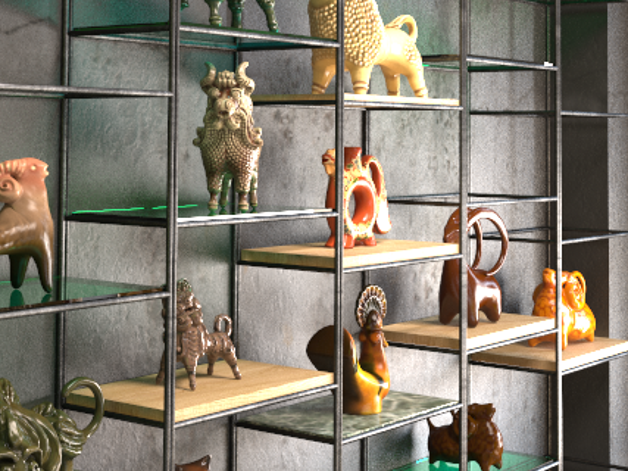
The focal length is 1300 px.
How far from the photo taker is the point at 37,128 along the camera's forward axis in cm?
230

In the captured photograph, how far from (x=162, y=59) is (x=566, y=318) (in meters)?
1.58

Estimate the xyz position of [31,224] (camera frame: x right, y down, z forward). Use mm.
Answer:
(-448, -17, 2063)

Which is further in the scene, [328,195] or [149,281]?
[328,195]

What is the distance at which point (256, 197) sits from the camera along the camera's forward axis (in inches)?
100

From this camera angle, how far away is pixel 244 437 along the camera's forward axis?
2.84 meters

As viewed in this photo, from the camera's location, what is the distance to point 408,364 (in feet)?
11.0

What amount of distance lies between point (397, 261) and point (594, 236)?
100 centimetres

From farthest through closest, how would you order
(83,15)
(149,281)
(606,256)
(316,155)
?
(606,256), (316,155), (149,281), (83,15)

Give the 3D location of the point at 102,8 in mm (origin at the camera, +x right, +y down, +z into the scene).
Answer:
(-400, -426, 2410)

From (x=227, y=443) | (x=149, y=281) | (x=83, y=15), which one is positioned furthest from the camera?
(x=227, y=443)

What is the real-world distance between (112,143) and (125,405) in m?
0.49

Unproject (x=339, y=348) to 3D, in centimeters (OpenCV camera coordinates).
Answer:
(5, 22, 263)

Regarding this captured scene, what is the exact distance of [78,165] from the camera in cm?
239

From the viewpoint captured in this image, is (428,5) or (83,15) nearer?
(83,15)

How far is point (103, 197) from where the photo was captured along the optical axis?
2.45 m

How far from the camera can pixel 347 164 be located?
2.86 m

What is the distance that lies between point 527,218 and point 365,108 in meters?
0.93

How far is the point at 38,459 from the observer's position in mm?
1968

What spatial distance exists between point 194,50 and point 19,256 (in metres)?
0.70

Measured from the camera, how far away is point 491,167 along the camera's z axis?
369 cm

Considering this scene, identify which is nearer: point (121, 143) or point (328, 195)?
point (121, 143)

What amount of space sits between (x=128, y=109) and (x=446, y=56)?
88 cm
